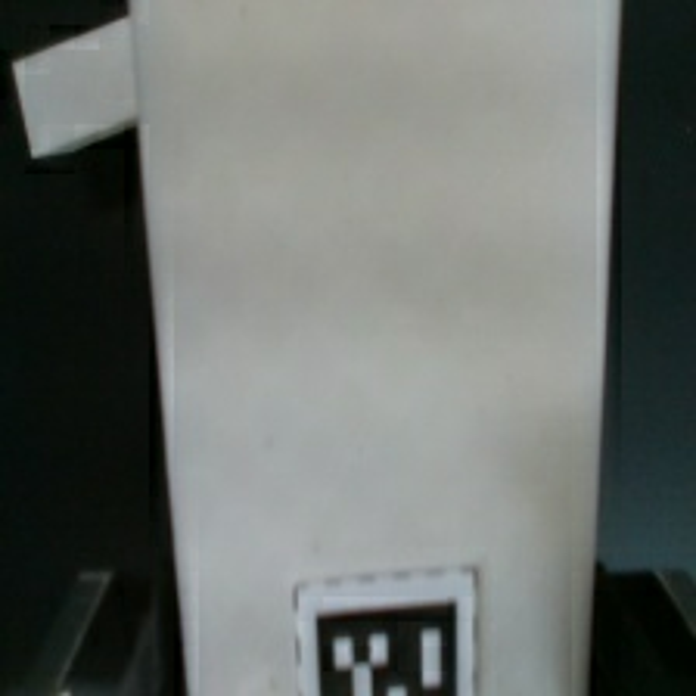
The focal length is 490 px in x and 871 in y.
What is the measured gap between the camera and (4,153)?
0.22 metres

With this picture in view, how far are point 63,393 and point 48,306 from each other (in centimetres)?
2.4

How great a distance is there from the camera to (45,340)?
23.1 cm

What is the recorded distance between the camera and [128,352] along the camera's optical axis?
0.23 meters

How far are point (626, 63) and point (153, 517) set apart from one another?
0.822 feet

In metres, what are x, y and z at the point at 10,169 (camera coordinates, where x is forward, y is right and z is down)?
(0.220, -0.153, -0.044)

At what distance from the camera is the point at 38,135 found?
0.19 metres

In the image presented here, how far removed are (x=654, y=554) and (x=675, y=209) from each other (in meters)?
0.10

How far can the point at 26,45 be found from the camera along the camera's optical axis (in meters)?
0.21

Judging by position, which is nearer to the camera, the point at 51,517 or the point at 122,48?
the point at 122,48

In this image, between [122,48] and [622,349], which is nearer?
[122,48]

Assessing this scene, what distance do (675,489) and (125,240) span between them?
274mm

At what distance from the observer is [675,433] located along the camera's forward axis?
0.24 meters

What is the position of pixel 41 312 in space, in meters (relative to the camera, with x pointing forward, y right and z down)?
(0.229, -0.145, -0.008)

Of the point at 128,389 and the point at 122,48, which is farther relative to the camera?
the point at 128,389

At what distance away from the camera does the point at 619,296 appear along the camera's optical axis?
0.760 feet

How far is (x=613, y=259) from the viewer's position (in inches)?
9.02

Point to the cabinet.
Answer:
(374, 312)
